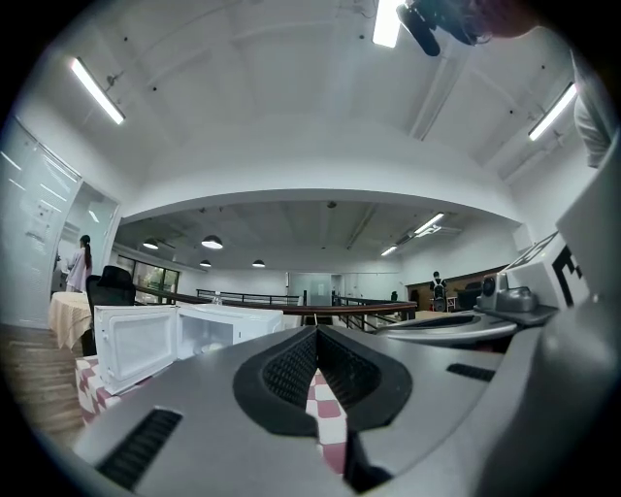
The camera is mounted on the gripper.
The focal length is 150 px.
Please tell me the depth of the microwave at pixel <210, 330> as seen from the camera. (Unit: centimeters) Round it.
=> 66
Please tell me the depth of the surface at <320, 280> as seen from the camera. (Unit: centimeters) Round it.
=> 607
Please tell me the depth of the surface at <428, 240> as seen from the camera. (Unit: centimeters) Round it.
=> 457
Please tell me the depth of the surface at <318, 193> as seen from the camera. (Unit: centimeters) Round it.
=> 150
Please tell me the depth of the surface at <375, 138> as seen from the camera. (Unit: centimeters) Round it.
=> 163
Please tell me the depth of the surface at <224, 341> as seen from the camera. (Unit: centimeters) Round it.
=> 65
